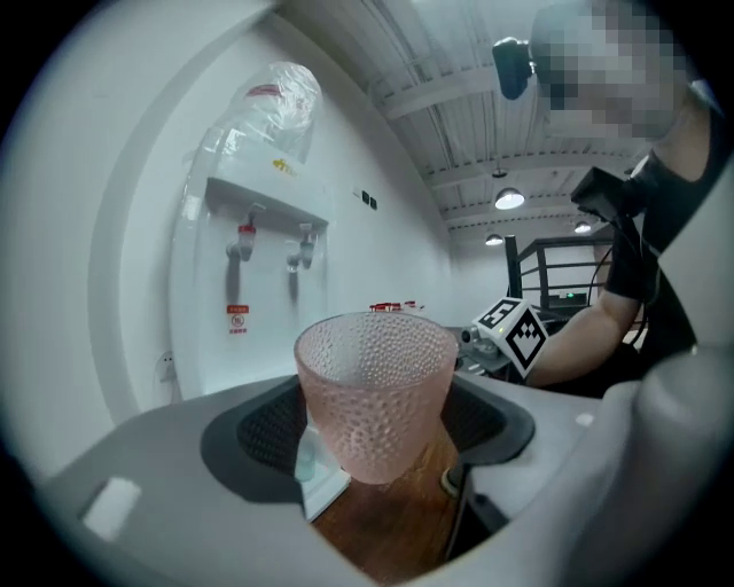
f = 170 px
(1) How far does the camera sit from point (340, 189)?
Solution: Around 109.5 centimeters.
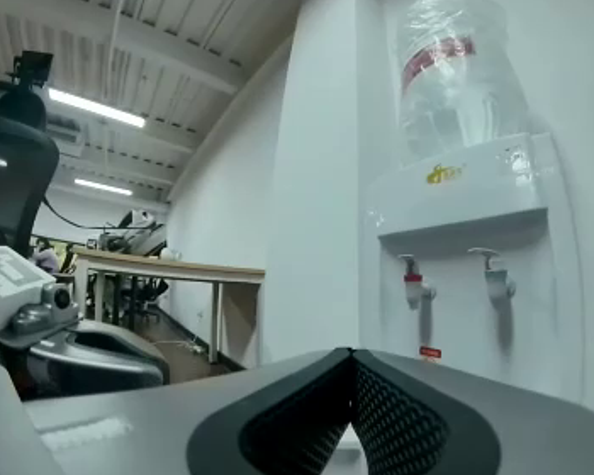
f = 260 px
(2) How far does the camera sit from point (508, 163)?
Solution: Around 23.6 centimeters.
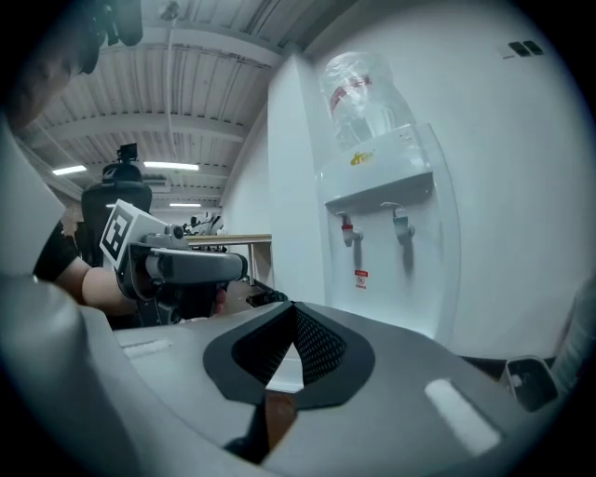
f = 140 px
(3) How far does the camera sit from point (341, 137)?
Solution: Around 36.4 centimeters.
